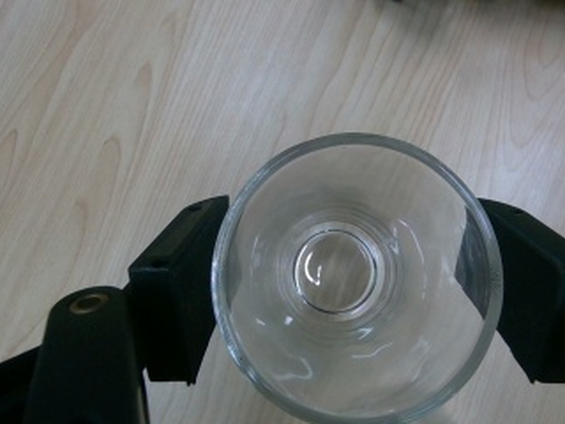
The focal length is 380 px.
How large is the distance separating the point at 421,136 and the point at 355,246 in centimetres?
8.0

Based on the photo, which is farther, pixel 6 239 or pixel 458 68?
pixel 6 239

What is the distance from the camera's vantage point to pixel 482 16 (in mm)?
218

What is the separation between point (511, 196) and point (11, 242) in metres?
0.289

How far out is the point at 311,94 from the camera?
22.6 cm

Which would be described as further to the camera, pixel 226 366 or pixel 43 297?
pixel 43 297

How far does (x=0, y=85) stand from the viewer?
25.9cm

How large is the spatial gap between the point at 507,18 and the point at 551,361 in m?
0.219

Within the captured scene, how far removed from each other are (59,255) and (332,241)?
0.532 feet

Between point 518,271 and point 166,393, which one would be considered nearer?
point 518,271

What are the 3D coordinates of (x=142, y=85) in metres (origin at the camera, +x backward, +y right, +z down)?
(-0.243, -0.086, -0.078)

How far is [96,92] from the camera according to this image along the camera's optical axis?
247 mm

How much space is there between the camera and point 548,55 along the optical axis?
0.208 metres

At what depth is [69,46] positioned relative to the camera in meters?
0.256

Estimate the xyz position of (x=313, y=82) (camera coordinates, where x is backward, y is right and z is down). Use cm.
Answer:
(-22.7, 1.9, -7.7)

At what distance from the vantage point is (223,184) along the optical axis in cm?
22.5

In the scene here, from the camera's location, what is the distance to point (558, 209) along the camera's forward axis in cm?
19.4
